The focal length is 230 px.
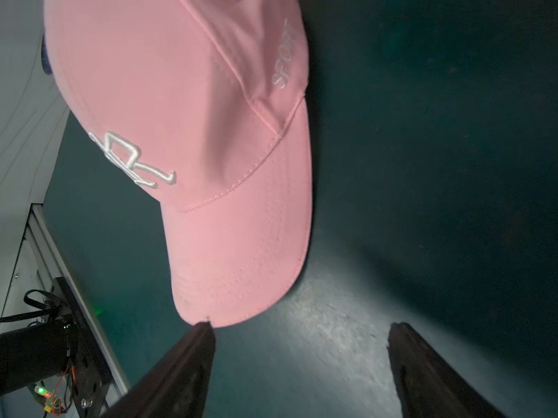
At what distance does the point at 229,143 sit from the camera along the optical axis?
5.73 inches

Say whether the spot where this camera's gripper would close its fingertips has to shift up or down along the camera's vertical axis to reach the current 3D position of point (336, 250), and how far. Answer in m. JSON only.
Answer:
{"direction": "up", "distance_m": 0.023}

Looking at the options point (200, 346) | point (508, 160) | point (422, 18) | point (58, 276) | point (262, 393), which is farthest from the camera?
point (58, 276)

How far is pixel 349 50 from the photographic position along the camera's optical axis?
16.5 centimetres

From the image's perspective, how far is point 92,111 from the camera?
13.5 centimetres

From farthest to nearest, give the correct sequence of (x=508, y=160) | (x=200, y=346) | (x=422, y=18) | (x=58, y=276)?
(x=58, y=276) → (x=422, y=18) → (x=508, y=160) → (x=200, y=346)

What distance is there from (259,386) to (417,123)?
0.674 ft

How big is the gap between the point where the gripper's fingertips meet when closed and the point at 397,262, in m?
0.078

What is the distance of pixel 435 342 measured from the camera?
12.3 cm

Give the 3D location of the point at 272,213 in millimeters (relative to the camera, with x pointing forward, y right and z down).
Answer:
(166, -4, 2)

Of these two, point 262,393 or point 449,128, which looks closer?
point 449,128

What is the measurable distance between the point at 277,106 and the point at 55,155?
551 mm

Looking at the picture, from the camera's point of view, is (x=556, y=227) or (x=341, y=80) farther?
(x=341, y=80)

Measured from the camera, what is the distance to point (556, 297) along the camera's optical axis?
9.9cm

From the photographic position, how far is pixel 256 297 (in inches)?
6.75

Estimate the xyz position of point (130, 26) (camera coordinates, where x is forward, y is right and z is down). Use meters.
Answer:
(0.114, -0.069, -0.080)

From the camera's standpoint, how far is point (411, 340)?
8.2 centimetres

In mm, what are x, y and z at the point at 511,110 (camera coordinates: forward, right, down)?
(112, 122, -48)

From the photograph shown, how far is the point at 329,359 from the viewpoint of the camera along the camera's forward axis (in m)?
0.154

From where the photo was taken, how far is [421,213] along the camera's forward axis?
13.2cm

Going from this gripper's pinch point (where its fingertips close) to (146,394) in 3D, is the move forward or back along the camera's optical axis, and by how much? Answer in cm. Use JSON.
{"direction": "back", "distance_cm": 3.1}

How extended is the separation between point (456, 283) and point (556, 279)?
3.9 centimetres

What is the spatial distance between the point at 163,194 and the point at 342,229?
0.403 feet

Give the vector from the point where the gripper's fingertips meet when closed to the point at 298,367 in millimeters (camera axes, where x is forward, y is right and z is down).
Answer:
(70, 7, 55)

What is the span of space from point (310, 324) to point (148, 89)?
164 mm

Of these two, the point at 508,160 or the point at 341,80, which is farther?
the point at 341,80

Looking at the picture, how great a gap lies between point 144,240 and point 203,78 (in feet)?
0.737
